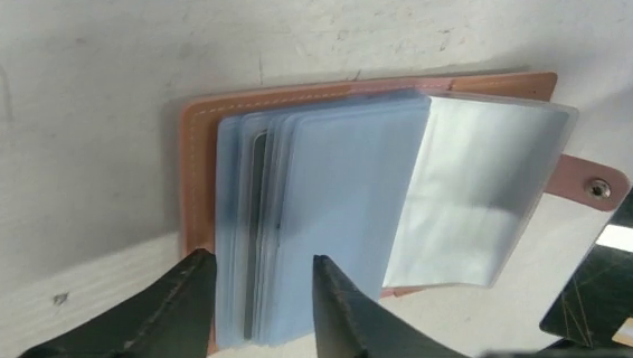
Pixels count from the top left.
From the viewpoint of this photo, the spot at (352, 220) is 7in away.
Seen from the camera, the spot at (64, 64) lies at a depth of 5in.
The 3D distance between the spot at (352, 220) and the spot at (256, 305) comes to 2in.
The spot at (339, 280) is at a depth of 5in.
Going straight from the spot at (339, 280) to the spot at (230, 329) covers 3in.
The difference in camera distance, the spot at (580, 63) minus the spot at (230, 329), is 2in.
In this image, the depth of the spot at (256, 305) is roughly 7in.
